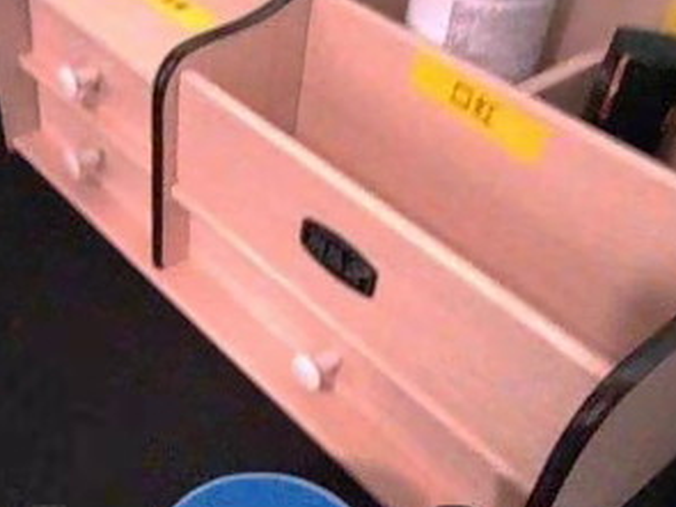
Of the spot at pixel 344,329 and the spot at pixel 115,269, the one in front from the camera's view is the spot at pixel 344,329.
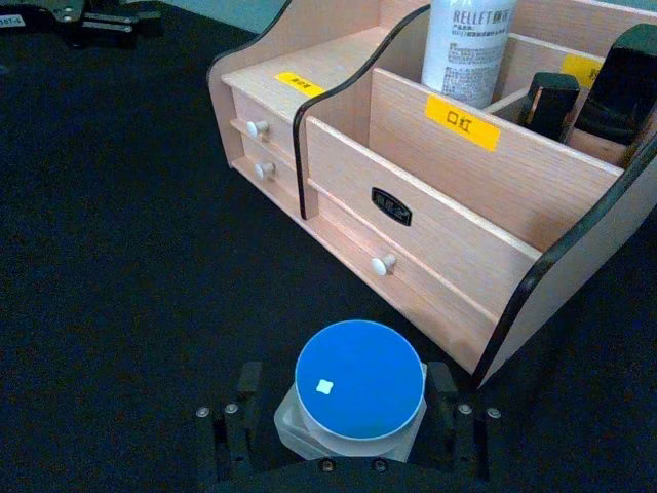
Of the facial cleanser at 470,41 and the counter at 123,257, the one in front from the camera's view is the facial cleanser.
